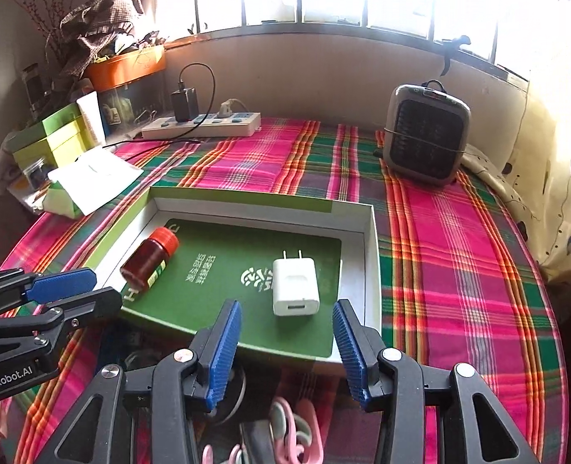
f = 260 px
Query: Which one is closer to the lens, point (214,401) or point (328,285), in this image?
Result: point (214,401)
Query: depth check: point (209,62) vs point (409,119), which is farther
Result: point (209,62)
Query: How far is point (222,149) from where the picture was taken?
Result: 40.4 centimetres
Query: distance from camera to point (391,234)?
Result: 25.3 centimetres
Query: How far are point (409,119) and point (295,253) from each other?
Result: 23.9 centimetres
